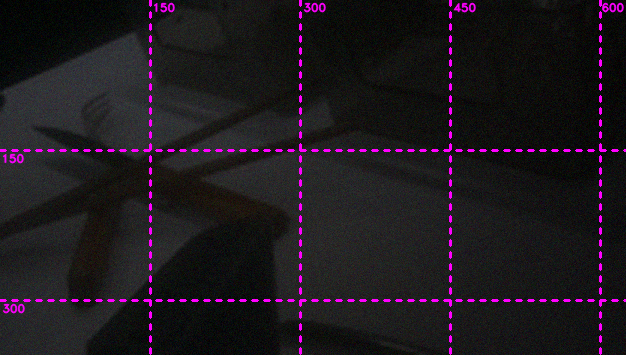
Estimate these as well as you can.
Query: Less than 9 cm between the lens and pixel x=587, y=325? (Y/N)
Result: N
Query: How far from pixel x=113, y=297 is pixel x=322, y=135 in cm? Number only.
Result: 12.5
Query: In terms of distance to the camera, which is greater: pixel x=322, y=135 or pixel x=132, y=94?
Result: pixel x=132, y=94
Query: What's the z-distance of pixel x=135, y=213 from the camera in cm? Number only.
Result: 34.9
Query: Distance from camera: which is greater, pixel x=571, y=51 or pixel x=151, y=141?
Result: pixel x=151, y=141
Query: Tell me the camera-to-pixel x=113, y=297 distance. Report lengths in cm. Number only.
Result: 29.2
